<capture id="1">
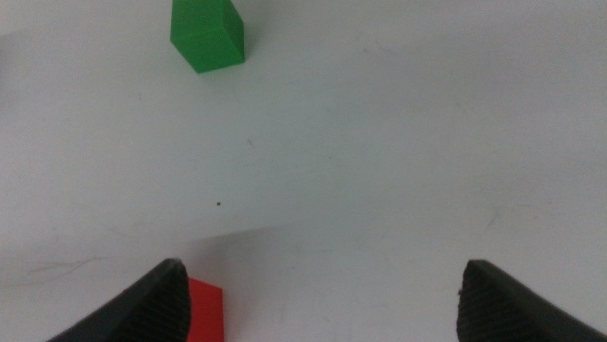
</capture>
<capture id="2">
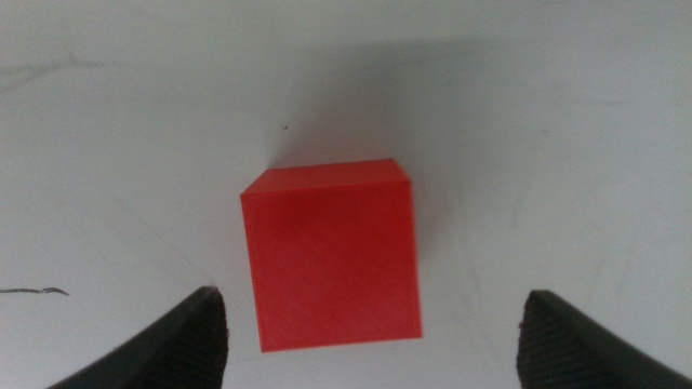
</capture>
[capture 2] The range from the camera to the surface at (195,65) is seventeen centimetres.
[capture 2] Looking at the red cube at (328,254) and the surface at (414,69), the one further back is the surface at (414,69).
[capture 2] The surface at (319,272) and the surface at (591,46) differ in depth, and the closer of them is the surface at (319,272).
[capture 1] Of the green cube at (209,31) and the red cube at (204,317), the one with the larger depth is the green cube.
